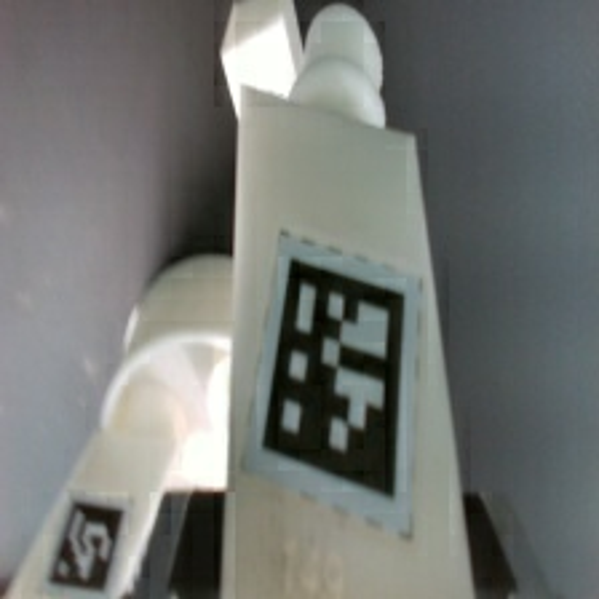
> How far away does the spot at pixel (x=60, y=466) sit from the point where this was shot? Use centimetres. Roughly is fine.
Maybe 24 centimetres.
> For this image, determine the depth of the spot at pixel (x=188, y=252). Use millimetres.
Estimated at 190 millimetres.
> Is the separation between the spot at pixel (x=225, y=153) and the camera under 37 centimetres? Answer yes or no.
yes
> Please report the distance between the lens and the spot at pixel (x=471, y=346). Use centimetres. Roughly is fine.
21 centimetres from the camera.
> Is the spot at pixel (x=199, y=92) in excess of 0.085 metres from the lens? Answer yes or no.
yes
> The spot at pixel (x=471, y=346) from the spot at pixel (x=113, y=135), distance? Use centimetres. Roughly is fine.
Around 17 centimetres.
